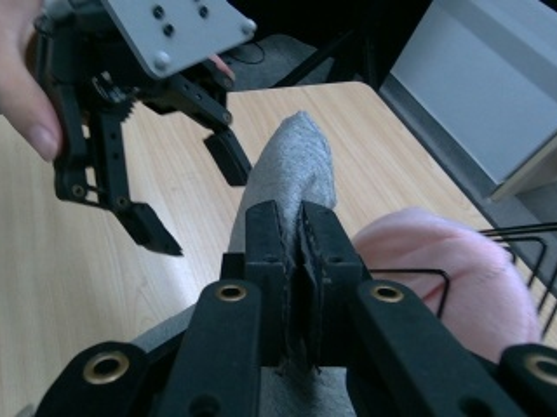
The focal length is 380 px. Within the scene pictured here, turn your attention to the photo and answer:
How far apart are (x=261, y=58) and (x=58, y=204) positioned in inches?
57.75

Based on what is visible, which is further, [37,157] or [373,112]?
[373,112]

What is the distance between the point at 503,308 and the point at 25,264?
39.0 centimetres

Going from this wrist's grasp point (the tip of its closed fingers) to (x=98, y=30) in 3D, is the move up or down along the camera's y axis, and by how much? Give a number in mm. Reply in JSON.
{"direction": "up", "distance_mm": 91}

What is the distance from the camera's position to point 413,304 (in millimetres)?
67

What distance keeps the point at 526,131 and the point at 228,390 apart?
158.4 cm

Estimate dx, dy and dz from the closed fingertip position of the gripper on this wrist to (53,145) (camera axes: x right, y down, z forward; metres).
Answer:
(-0.113, -0.038, 0.066)

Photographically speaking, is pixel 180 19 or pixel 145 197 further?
pixel 145 197

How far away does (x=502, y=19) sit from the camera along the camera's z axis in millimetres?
1330

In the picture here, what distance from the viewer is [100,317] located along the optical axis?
1.101 feet

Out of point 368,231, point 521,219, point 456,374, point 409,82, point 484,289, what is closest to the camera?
point 456,374

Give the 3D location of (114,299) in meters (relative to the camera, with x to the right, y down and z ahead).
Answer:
(-0.156, 0.086, 0.348)

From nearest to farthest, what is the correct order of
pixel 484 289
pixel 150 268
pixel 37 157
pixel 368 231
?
pixel 484 289 < pixel 368 231 < pixel 150 268 < pixel 37 157

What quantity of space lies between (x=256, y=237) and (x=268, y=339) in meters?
0.023

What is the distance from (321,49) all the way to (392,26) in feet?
0.900

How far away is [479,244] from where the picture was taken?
0.741 ft

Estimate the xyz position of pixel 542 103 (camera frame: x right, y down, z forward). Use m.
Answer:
(0.861, -0.346, 1.286)

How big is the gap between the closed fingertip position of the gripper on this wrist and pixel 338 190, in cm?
40.4

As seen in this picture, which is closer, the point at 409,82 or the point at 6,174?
the point at 6,174

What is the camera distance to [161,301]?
0.359 m

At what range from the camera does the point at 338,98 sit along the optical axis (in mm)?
640

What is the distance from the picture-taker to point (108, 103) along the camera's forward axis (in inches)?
7.56

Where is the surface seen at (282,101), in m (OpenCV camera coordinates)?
(0.006, -0.169, 0.597)

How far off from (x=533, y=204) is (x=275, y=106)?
1.427 m

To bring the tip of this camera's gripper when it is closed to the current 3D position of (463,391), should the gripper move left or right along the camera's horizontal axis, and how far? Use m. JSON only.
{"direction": "right", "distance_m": 0.022}

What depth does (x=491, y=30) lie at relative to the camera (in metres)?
1.367

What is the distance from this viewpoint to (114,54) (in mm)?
180
